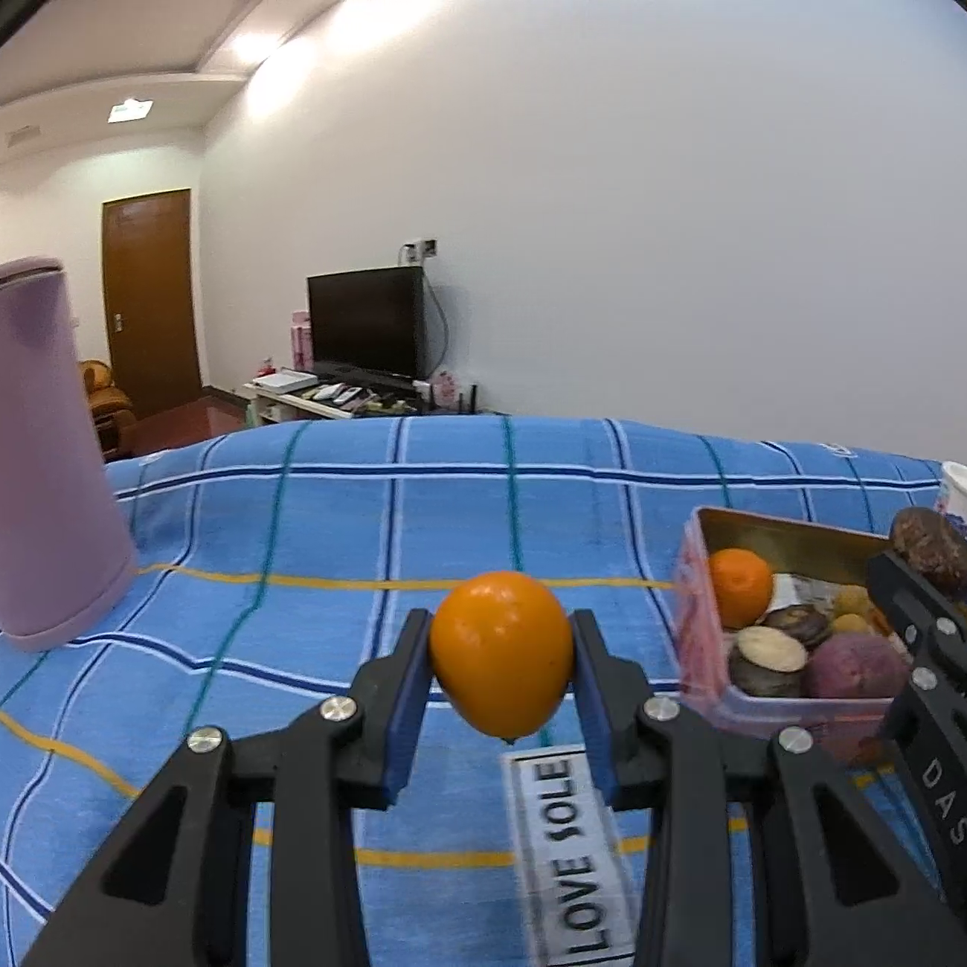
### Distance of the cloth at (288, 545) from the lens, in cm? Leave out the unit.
26.5

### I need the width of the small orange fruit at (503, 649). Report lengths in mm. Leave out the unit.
34

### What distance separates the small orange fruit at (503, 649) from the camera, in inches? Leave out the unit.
3.8

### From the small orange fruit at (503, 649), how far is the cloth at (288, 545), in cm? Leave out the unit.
21.7

